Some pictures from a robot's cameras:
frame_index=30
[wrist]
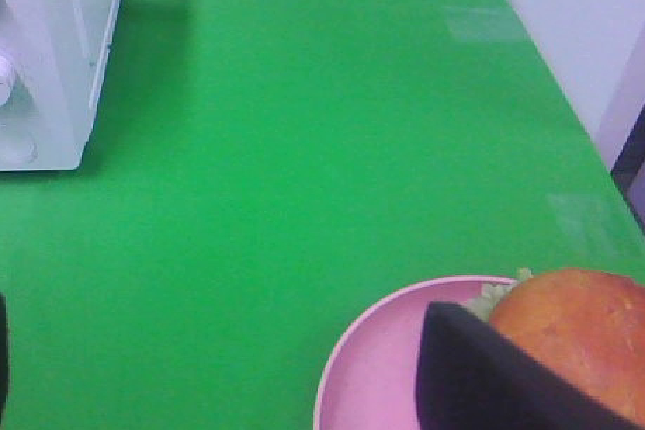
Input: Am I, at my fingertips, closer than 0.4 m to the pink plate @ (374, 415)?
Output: yes
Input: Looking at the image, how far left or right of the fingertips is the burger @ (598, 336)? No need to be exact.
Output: right: 0.17 m
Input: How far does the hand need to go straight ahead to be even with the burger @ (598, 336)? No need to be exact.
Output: ~0.16 m
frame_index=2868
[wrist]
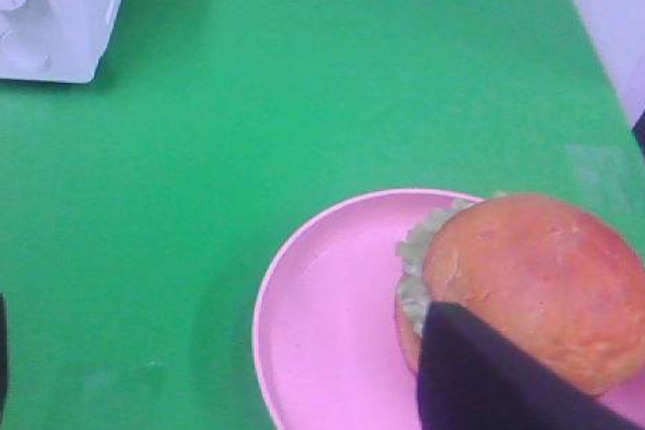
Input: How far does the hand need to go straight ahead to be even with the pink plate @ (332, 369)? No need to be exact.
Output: ~0.22 m
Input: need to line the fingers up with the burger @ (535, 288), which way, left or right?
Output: right
